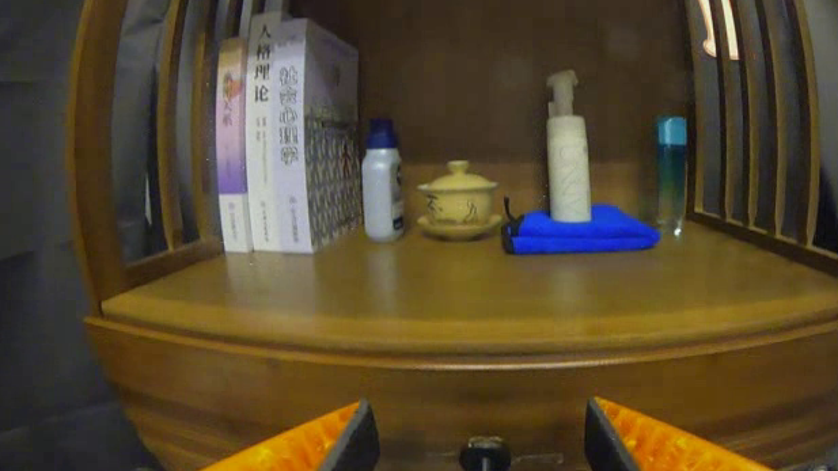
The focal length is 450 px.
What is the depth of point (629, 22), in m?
0.507
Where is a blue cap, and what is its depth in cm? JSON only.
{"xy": [383, 132], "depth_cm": 43.0}
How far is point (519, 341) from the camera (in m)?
0.213
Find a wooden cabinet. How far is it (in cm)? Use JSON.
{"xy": [481, 379], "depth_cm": 20.0}
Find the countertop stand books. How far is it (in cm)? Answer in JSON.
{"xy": [284, 135], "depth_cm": 37.3}
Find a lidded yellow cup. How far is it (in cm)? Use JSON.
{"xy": [457, 201], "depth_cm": 43.3}
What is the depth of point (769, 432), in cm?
20.5
